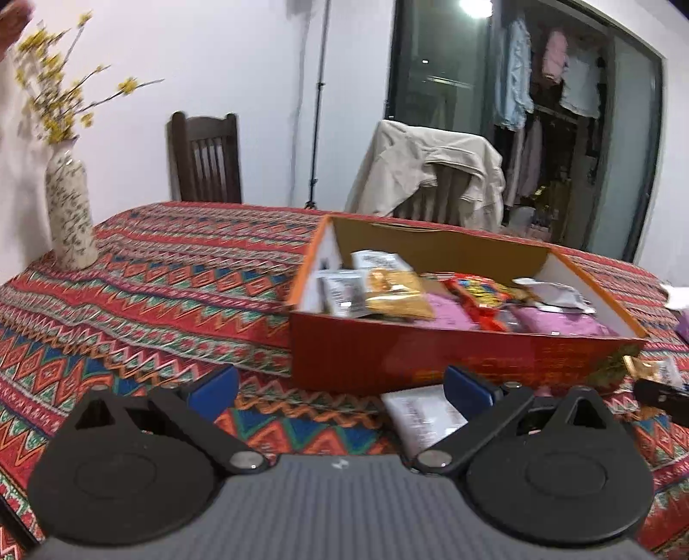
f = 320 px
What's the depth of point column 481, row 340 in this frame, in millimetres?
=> approximately 195 mm
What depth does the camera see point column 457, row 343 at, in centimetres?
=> approximately 19.8 cm
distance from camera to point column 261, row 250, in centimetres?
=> approximately 45.6 cm
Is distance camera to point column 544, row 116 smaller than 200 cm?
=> nope
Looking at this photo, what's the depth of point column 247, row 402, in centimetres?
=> approximately 21.4 cm
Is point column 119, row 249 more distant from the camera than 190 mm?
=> yep
